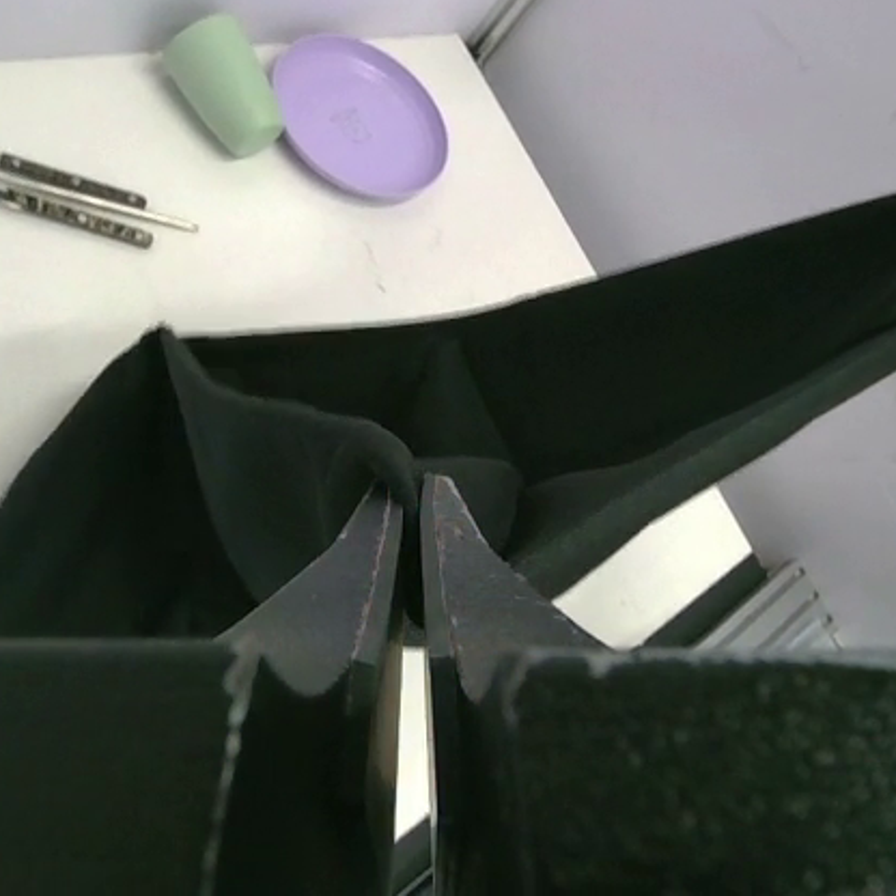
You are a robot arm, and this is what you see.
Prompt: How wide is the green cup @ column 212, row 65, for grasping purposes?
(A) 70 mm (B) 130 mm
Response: A

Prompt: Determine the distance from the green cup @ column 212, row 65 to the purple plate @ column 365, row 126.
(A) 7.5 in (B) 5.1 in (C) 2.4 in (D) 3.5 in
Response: A

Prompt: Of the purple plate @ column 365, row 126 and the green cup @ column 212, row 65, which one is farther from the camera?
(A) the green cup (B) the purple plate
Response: B

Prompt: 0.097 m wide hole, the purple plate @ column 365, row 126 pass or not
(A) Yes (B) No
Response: B

